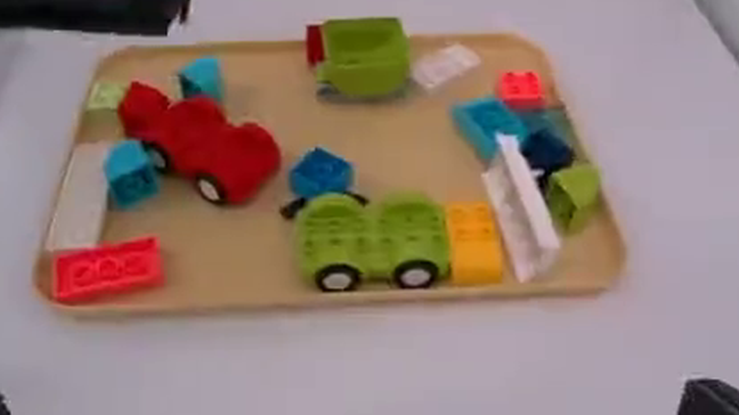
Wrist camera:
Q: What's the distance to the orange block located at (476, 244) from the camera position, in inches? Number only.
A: 17
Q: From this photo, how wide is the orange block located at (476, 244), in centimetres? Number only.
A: 3
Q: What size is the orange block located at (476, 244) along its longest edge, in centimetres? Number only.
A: 6
